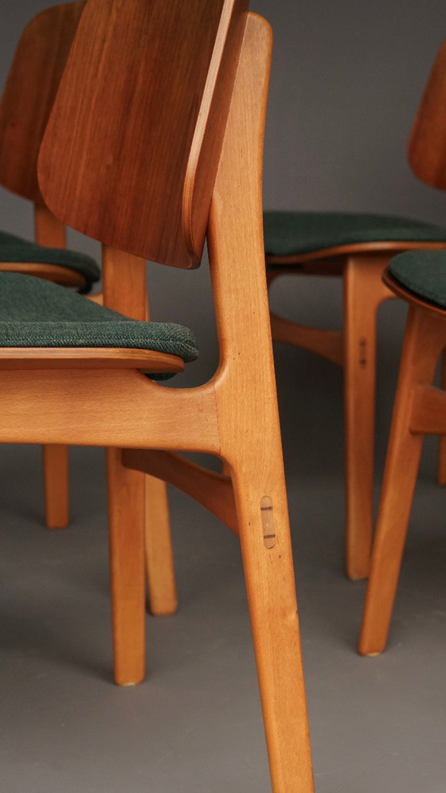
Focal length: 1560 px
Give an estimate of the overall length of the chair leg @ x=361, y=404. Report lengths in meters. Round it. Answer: around 0.4 m
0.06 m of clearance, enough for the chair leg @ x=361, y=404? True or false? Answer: True
